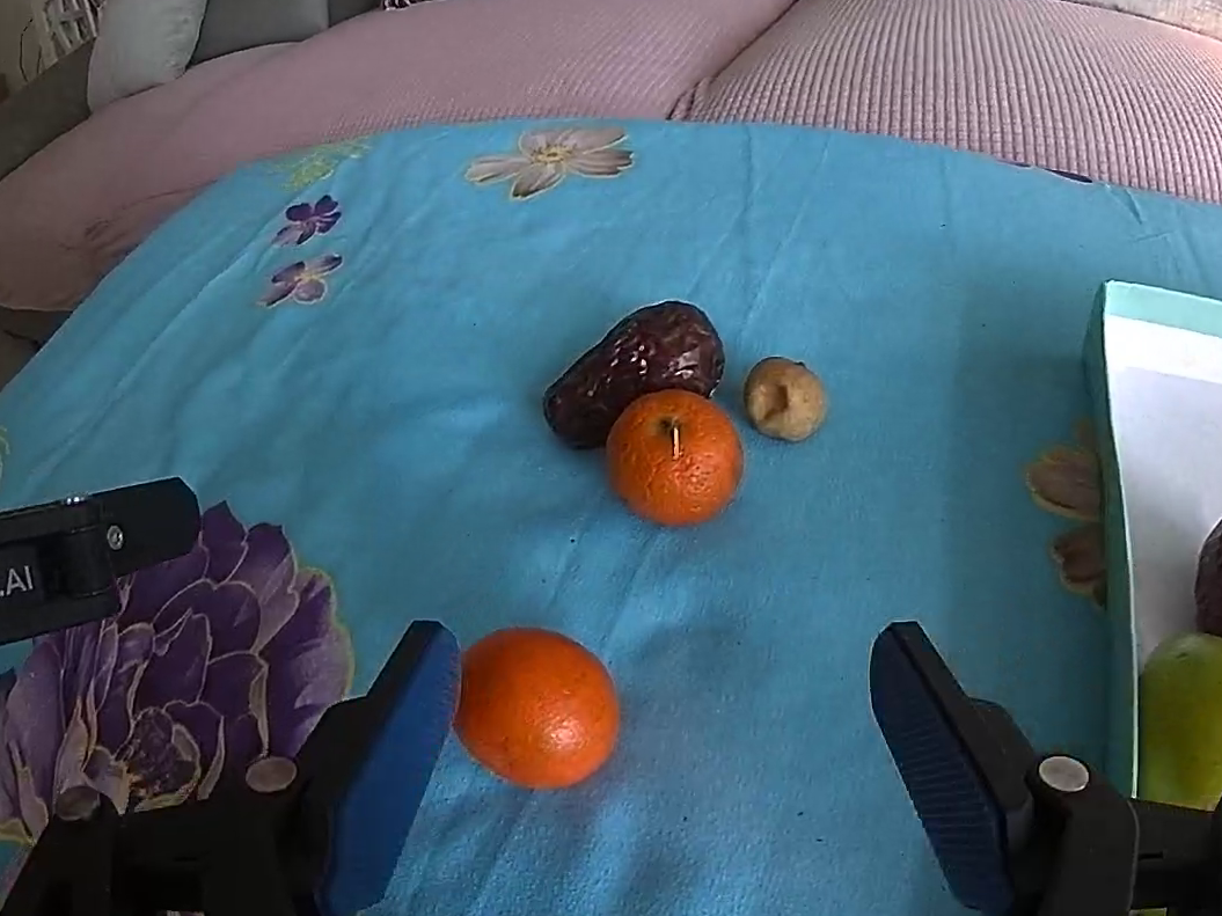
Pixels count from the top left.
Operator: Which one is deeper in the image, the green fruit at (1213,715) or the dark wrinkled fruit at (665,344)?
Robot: I think the dark wrinkled fruit.
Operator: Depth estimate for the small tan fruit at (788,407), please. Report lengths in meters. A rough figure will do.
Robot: The small tan fruit at (788,407) sits about 0.20 m away.
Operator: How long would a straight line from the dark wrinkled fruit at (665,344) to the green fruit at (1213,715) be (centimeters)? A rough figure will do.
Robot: Around 17 cm, point to point.
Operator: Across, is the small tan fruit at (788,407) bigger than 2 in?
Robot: no
